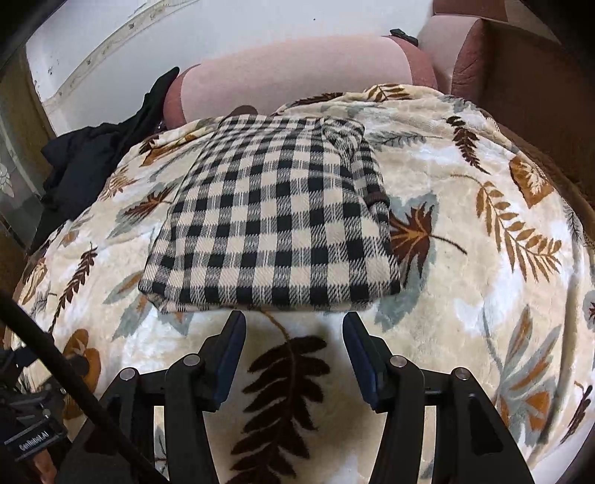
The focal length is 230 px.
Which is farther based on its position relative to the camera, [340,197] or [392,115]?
[392,115]

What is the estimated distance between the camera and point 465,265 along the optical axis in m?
0.159

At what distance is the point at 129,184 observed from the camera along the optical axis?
0.407 meters

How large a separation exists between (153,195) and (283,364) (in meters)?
0.366

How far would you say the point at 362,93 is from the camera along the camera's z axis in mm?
431

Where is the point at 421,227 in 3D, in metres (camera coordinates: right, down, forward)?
(0.124, -0.027, 0.197)

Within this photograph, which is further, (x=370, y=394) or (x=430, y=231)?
(x=430, y=231)

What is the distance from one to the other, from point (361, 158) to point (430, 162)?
0.101m

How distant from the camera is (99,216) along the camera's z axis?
1.149 feet

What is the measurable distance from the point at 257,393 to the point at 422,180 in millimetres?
279

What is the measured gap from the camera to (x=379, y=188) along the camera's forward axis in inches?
7.72

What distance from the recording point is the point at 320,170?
0.606 ft

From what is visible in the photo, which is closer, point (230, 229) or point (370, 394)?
point (370, 394)

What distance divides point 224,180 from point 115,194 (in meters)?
0.390

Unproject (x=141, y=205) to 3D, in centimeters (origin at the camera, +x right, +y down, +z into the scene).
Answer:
(-26.4, -8.7, 32.7)

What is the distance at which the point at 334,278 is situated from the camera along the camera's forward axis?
0.471ft

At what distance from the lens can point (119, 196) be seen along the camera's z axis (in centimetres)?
38.4

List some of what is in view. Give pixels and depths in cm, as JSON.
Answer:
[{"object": "checked garment", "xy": [275, 219], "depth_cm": 17.7}]
